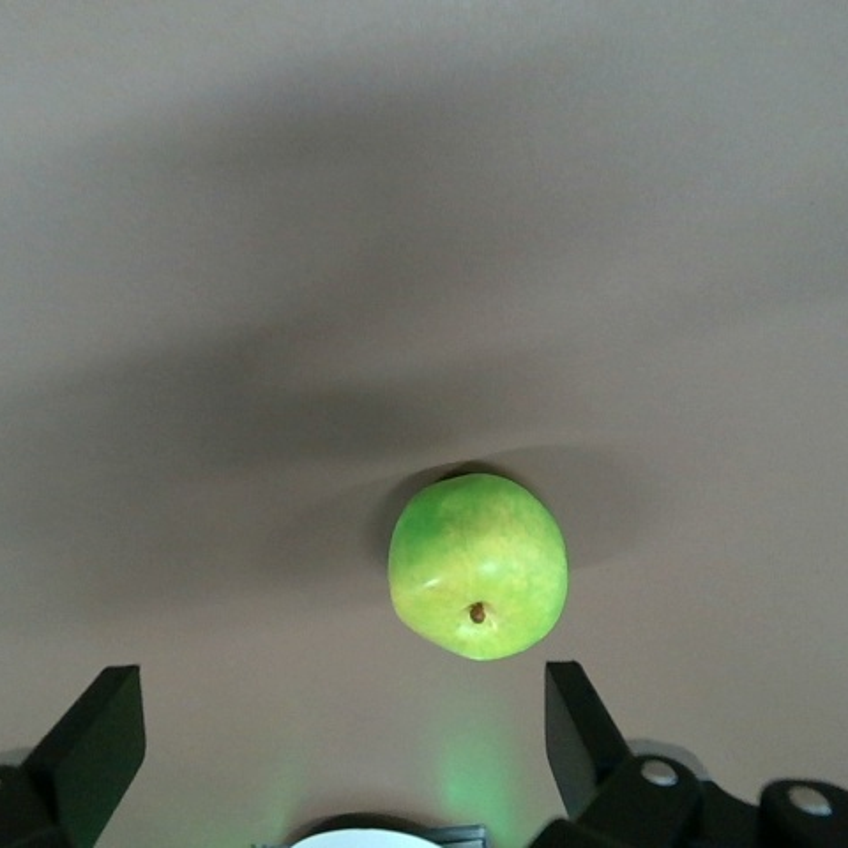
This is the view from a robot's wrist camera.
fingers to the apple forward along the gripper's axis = 12 centimetres
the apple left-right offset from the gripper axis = Right by 5 centimetres
